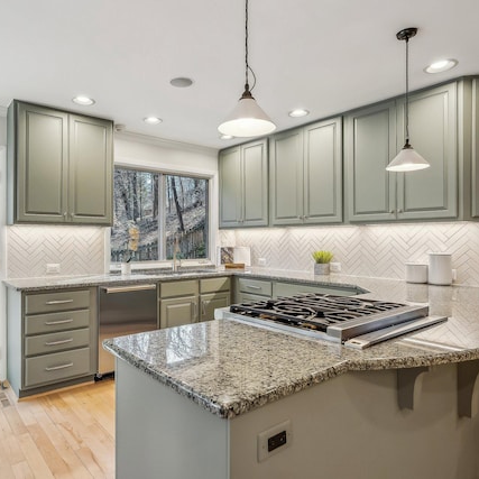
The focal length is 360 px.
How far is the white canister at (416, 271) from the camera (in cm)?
295.7
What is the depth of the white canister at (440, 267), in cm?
280.1
